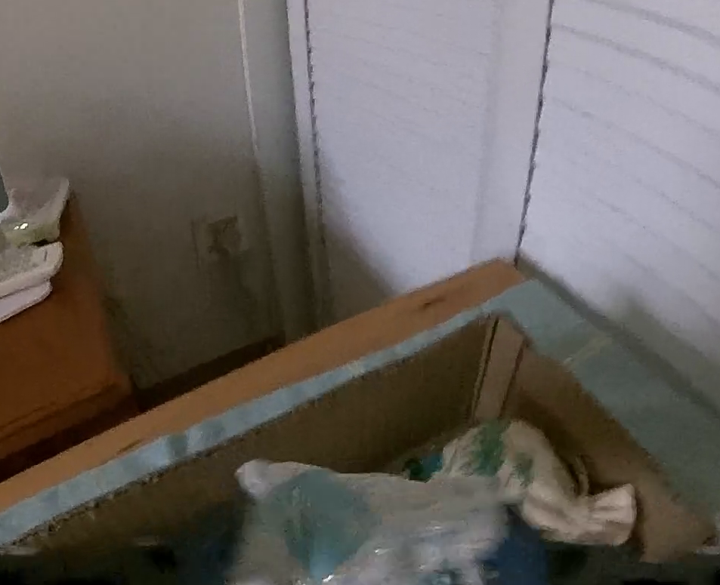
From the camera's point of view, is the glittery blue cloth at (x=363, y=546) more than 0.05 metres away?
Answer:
Yes.
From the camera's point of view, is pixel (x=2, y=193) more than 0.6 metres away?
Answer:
No.
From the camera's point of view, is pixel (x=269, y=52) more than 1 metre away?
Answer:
No.
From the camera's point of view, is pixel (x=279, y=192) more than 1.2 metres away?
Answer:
No.
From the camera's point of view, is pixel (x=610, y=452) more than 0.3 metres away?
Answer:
No.
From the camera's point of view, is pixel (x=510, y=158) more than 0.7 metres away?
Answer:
No.
